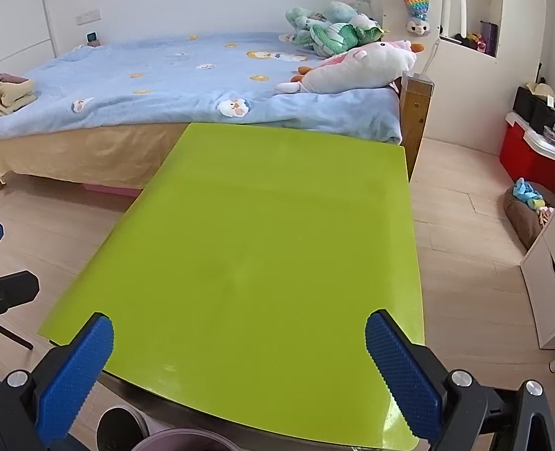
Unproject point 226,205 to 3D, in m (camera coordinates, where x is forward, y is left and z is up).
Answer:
(0.467, 0.079, 0.032)

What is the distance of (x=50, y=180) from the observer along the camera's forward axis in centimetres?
120.5

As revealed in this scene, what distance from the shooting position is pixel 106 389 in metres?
0.564

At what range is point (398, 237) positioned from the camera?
0.432 meters

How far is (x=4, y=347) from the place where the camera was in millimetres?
585

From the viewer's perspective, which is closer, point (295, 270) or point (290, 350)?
point (290, 350)

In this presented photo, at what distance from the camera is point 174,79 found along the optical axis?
942 mm

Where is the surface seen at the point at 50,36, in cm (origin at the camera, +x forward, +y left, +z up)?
(155.1, 173.3, 154.4)

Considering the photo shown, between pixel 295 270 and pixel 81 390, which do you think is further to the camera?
pixel 295 270

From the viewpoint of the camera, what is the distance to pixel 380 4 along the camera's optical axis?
1212 mm

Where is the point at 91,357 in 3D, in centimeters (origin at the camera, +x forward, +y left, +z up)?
(8.0, 6.1, -4.4)

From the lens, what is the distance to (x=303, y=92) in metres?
0.735

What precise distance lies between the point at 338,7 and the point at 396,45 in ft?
2.559

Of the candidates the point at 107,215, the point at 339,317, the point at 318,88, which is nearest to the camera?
the point at 339,317

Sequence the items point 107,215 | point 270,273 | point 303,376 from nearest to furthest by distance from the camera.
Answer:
point 303,376, point 270,273, point 107,215

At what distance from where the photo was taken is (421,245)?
95.1cm

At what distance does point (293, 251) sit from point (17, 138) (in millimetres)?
1228

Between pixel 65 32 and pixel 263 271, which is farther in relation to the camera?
pixel 65 32

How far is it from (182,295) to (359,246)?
0.244 m

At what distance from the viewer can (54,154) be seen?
0.879 meters

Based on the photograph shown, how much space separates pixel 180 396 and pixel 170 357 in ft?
0.151

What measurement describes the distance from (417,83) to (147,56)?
53.81 inches

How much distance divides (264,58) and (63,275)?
3.728 ft
